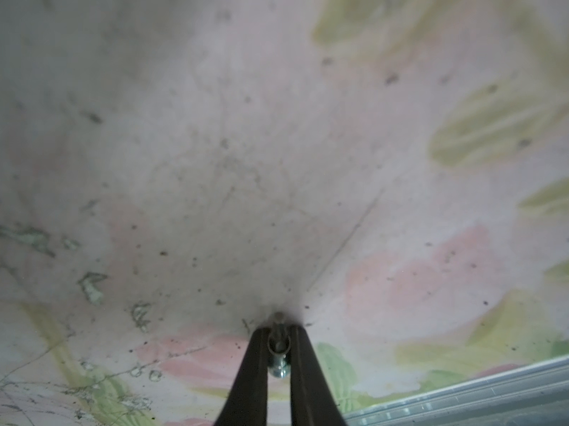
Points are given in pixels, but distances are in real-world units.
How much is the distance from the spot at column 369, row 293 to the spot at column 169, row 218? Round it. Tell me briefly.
Roughly 7 cm in a straight line.
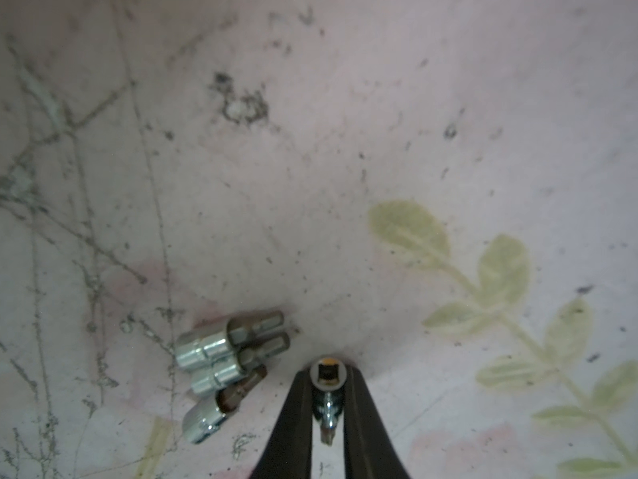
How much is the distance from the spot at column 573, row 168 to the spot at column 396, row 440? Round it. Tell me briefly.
Roughly 11 cm in a straight line.
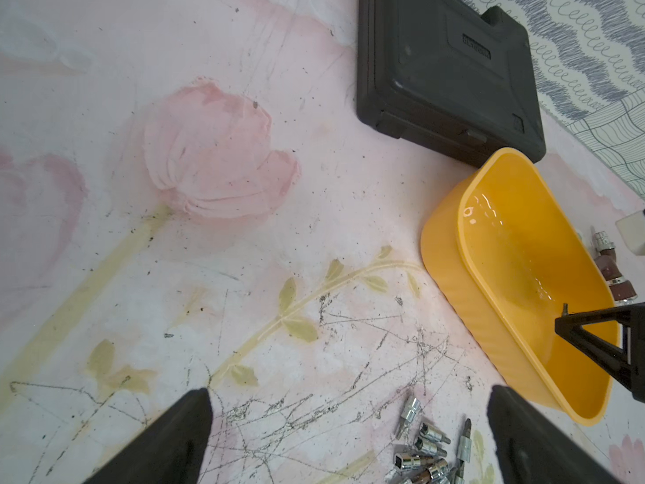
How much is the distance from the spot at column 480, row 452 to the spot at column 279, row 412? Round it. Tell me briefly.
Roughly 21 cm in a straight line.
